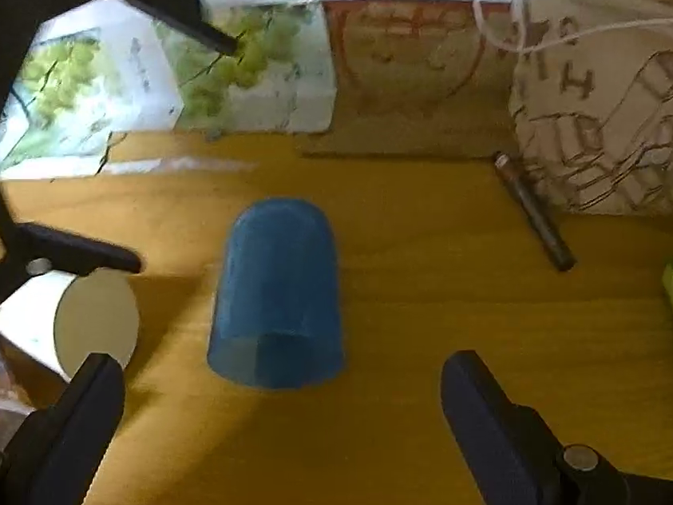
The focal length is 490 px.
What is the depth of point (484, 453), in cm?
8.8
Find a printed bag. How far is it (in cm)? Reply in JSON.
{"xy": [653, 109], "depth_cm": 23.3}
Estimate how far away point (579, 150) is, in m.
0.27
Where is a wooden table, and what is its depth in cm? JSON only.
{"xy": [357, 500], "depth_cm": 21.5}
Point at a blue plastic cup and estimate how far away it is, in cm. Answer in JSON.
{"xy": [277, 292], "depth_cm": 24.6}
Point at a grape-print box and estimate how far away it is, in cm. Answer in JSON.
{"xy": [196, 78], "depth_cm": 45.2}
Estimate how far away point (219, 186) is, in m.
0.39
